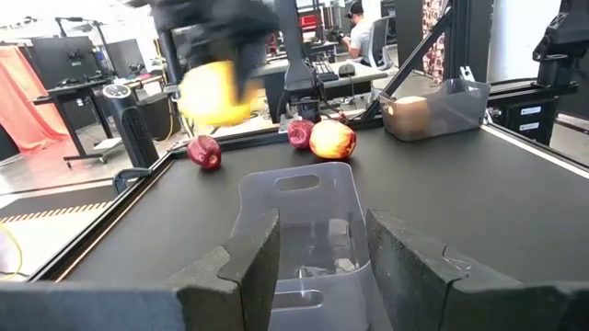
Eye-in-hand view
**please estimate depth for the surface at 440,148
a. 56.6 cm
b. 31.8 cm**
a.

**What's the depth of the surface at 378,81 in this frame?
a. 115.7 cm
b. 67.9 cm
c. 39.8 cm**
a.

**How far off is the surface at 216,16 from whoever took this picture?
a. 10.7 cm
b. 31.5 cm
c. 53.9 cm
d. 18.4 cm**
b.

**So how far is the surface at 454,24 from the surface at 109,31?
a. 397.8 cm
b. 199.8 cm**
a.

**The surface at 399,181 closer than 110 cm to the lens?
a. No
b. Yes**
b.

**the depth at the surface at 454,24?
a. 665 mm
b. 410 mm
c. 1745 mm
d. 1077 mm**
a.

